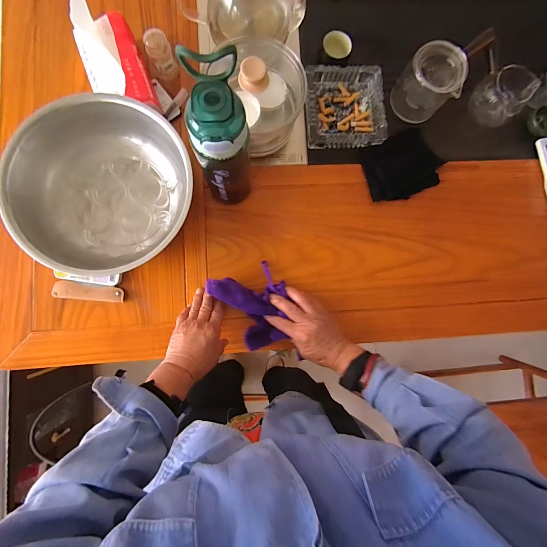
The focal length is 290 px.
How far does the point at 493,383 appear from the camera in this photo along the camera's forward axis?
1.290 meters

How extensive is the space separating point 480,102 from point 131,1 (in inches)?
28.90

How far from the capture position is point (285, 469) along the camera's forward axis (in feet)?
0.804

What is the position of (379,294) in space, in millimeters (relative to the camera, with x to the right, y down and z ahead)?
(203, 40, 549)

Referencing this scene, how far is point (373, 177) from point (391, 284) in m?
0.210

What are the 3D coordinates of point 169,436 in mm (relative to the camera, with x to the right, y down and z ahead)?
(-129, 201, 355)

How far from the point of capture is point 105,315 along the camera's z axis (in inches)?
19.84

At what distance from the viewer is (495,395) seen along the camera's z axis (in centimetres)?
128.2

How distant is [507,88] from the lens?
0.591 metres

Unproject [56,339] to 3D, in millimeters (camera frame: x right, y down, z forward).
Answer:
(-378, 115, 500)

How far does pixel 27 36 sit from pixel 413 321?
0.923 m

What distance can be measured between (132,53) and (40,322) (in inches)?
19.32

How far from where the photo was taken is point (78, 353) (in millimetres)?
501

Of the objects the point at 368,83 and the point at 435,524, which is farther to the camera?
the point at 368,83

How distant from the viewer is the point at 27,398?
2.534 ft

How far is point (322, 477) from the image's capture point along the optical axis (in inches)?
10.09

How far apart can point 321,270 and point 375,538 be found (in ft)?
1.288

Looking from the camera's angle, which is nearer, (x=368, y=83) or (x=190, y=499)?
(x=190, y=499)

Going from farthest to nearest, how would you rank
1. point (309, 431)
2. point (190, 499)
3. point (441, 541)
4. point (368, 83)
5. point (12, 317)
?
1. point (368, 83)
2. point (12, 317)
3. point (309, 431)
4. point (190, 499)
5. point (441, 541)

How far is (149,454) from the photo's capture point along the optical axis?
32.5cm

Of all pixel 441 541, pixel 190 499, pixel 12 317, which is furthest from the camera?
pixel 12 317

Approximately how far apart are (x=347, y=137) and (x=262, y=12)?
26.6 cm

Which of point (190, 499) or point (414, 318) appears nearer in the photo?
point (190, 499)
